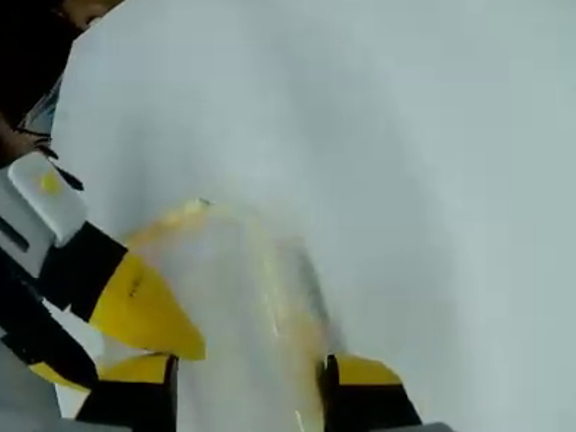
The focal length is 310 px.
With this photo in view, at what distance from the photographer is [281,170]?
20.9cm

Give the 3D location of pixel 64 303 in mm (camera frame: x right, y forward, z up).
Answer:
(-70, 76, -29)

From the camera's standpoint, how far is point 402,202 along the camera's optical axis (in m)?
0.18

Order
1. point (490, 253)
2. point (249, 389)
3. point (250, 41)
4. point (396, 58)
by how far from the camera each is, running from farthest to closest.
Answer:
point (250, 41), point (396, 58), point (249, 389), point (490, 253)

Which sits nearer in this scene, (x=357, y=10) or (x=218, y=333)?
(x=218, y=333)

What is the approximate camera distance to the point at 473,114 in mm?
179

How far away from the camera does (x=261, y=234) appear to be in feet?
0.66

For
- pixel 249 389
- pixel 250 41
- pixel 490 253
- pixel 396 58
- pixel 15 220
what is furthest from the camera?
pixel 250 41

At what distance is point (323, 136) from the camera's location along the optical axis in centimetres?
20.6

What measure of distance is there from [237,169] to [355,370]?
162 millimetres

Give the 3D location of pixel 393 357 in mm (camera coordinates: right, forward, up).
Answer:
(65, 162, -83)

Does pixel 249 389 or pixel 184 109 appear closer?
pixel 249 389

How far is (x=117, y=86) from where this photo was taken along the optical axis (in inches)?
11.40

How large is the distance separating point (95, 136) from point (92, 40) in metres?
0.23

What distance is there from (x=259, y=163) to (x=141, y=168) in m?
0.11

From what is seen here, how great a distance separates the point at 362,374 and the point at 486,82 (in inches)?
8.51

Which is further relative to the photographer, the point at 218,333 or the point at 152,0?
the point at 152,0

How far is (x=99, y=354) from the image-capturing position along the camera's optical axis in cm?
21.5

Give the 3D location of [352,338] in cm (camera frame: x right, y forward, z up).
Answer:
(4.0, 17.1, -7.3)

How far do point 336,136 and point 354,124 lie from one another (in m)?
0.01

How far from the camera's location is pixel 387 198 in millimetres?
185

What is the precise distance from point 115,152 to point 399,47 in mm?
275

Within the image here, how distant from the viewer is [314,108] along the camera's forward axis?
0.21 m
